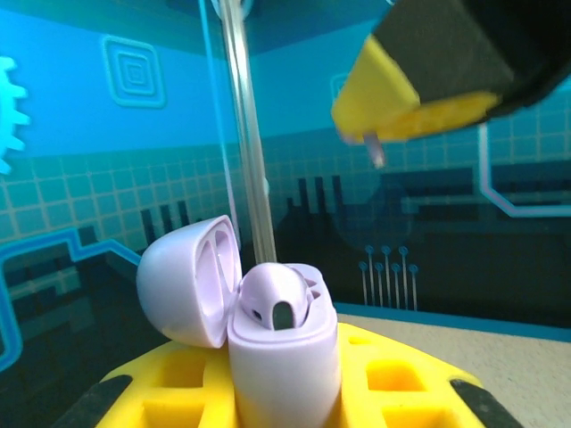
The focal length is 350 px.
<question>Depth estimate for the open lavender case at x=285, y=357, please. I need it in centimetres.</question>
<answer>5.4 centimeters</answer>
<question>Along the camera's depth axis, how much farther is the spot at pixel x=53, y=330 than the spot at pixel x=434, y=68? I need it in centimetres.</question>
<answer>35.4 centimeters</answer>
<question>So is the spot at pixel x=23, y=395 further from the camera than 100 centimeters, would you say? Reply YES or NO.</question>
<answer>NO</answer>
<question>Need depth of the spot at pixel x=355, y=250 from the camera. I need it in centimetres.</question>
<answer>79.3 centimeters</answer>
<question>How far from the camera would you say the spot at pixel x=201, y=284 is? I need it in centimetres.</question>
<answer>6.6 centimeters</answer>
